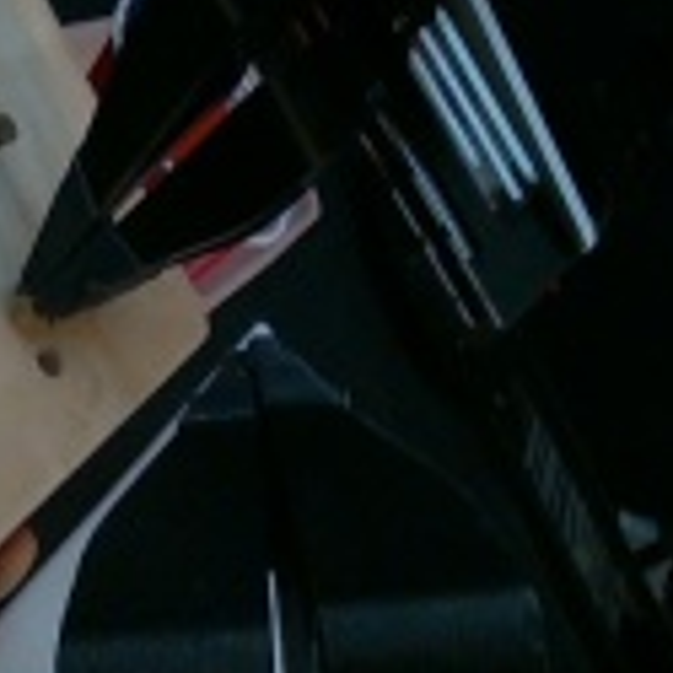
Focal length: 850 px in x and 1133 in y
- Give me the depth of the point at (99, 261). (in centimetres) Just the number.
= 19.1
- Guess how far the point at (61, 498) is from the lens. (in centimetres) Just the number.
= 30.9
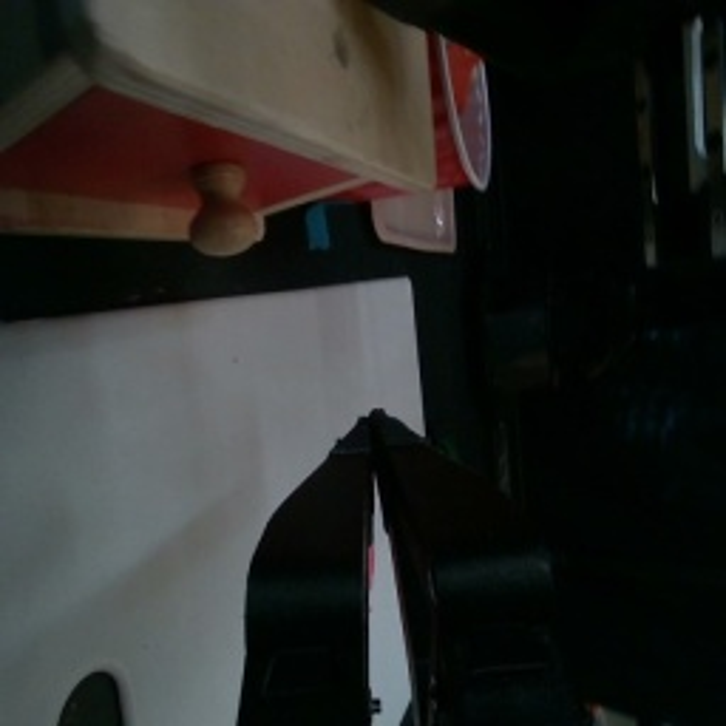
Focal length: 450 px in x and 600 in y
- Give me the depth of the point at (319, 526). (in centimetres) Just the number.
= 8.3
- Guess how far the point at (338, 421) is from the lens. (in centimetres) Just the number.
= 25.9
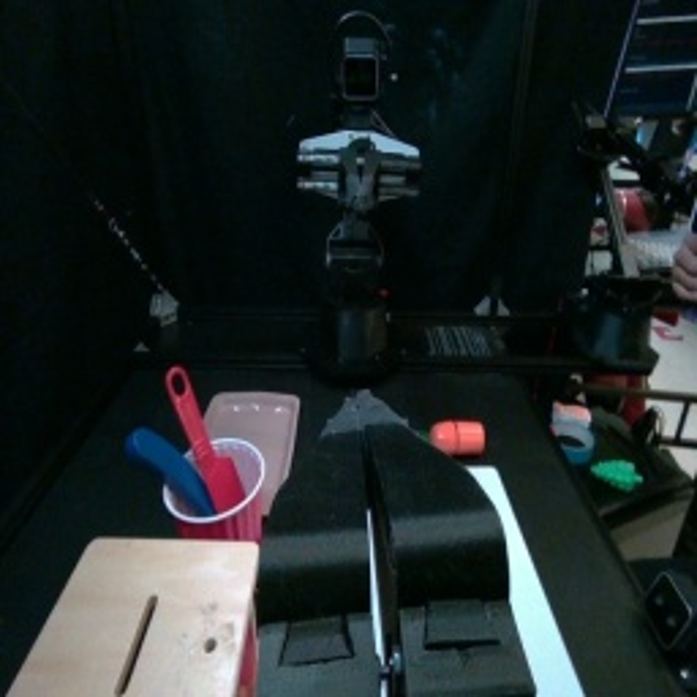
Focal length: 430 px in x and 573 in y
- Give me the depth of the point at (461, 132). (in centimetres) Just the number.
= 71.9
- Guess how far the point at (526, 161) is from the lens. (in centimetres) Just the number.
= 74.2
